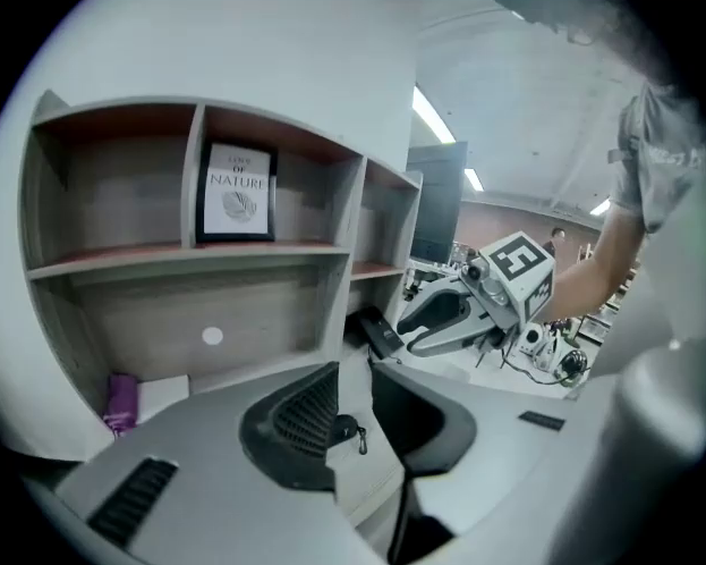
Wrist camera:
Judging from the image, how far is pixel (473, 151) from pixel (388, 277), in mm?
Roughly 3361 mm.

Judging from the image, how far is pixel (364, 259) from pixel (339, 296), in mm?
Roughly 223 mm.

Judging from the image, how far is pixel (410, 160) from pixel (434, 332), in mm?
Roughly 1131 mm.

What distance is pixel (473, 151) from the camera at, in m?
Roughly 2.169 m.

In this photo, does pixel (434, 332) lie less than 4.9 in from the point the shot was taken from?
No.

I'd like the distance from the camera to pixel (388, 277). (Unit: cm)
Roughly 62.4 cm.

